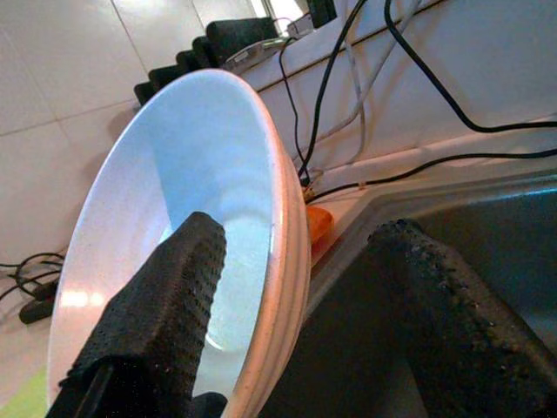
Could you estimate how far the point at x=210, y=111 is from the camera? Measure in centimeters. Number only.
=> 15.7
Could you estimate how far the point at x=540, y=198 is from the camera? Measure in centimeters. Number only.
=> 33.4
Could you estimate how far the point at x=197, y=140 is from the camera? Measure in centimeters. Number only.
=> 17.4
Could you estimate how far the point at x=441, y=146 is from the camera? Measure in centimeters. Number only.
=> 45.6
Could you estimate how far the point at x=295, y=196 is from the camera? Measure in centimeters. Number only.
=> 10.0
